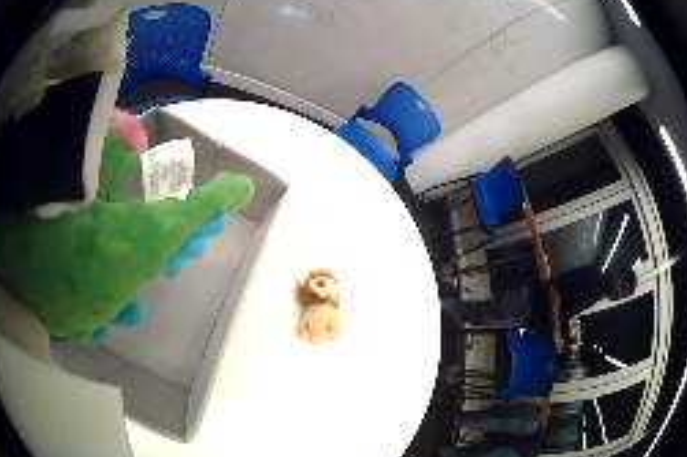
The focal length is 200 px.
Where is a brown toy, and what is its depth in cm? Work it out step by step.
Location: (316, 291)
Endpoints: (320, 269), (320, 343)
Size in pixels = 343 - 269 = 74 px
Physical size ≈ 13.8 cm
Distance = focal length * physical size / size in pixels = 200 * 13.8 / 74 = 37.3 cm
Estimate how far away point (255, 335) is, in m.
0.326
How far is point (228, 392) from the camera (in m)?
0.266
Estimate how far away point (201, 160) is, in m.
0.254
